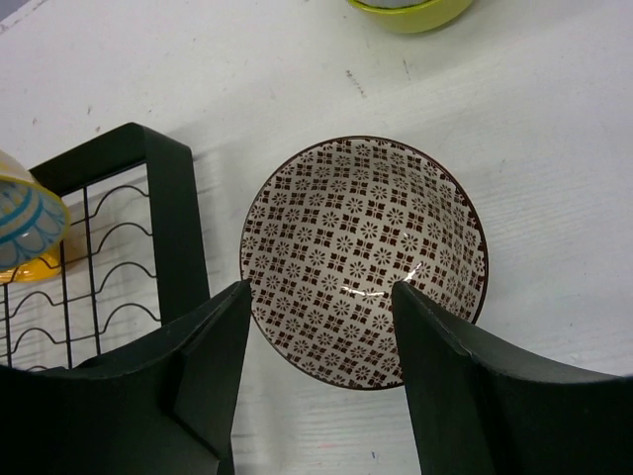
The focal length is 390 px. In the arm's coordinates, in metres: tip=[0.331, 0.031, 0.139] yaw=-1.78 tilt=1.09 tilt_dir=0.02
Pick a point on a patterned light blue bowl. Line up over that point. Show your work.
Patterned light blue bowl: pixel (25, 242)
Where the gripper would land: (374, 295)
Error right in the picture ≈ -0.209 m
Error up in the picture ≈ 0.033 m
Picture right, in the arm's axes = (cos(yaw), sin(yaw)) = (cos(-1.78), sin(-1.78)) = (-0.208, -0.978)
Picture up, in the arm's axes = (-sin(yaw), cos(yaw)) = (0.978, -0.208)
Move = error right * picture right + error up * picture up = -0.209 * (-0.208, -0.978) + 0.033 * (0.978, -0.208) = (0.076, 0.198) m
New position = tip + move = (0.331, 0.031) + (0.076, 0.198) = (0.407, 0.229) m
Length of the move = sqrt(0.076^2 + 0.198^2) = 0.212 m
Already lined up (within 0.02 m)? 0.212 >= 0.02, so no
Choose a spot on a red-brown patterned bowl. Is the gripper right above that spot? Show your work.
Red-brown patterned bowl: pixel (361, 215)
Where the gripper would land: (374, 295)
Error right in the picture ≈ -0.004 m
Error up in the picture ≈ 0.043 m
Picture right, in the arm's axes = (cos(yaw), sin(yaw)) = (cos(-1.78), sin(-1.78)) = (-0.208, -0.978)
Picture up, in the arm's axes = (-sin(yaw), cos(yaw)) = (0.978, -0.208)
Move = error right * picture right + error up * picture up = -0.004 * (-0.208, -0.978) + 0.043 * (0.978, -0.208) = (0.043, -0.005) m
New position = tip + move = (0.331, 0.031) + (0.043, -0.005) = (0.374, 0.026) m
Length of the move = sqrt(0.043^2 + (-0.005)^2) = 0.043 m
Lined up (within 0.02 m)? 0.043 >= 0.02, so no
